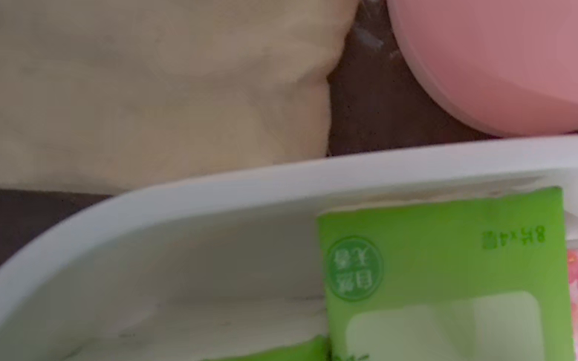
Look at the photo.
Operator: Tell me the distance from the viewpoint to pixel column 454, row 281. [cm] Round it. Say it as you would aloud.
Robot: nine centimetres
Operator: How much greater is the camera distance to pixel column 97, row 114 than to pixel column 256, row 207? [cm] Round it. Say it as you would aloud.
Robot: six centimetres
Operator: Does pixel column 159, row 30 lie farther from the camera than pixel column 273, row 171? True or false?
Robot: true
